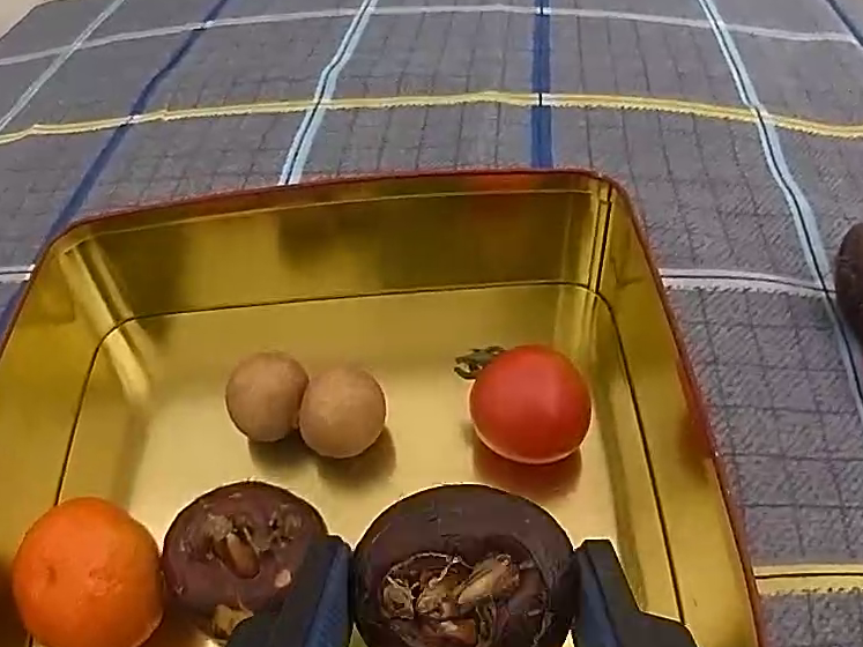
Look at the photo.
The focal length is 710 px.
Query: Would the dark purple-brown fruit at 465,599 need a longer hook than the red tomato at 528,400 to pull it in to the camera?
Result: no
Query: Would a camera move just long enough to touch the dark purple-brown fruit at 465,599 be too short to touch the red tomato at 528,400?
Result: yes
